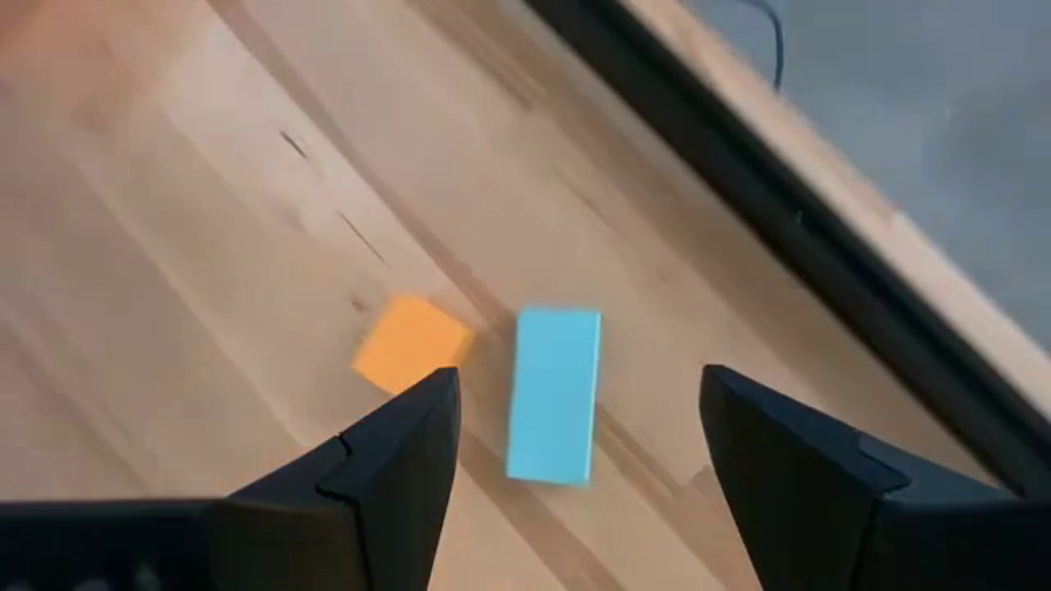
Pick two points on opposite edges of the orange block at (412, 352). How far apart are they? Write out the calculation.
True size ≈ 3.3 cm
Edges: (387, 392), (440, 309)
Apparent size = √((440 − 387)² + (392 − 309)²) = 98 px
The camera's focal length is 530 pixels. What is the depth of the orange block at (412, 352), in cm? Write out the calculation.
Distance = focal length × true size ÷ apparent size = 530 × 3.3 ÷ 98 = 17.8 cm
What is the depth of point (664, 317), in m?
0.20
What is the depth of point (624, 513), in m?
0.20
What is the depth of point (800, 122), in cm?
19.2
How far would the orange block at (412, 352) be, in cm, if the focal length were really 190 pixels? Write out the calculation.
Distance = focal length × true size ÷ apparent size = 190 × 3.3 ÷ 98 = 6.4 cm
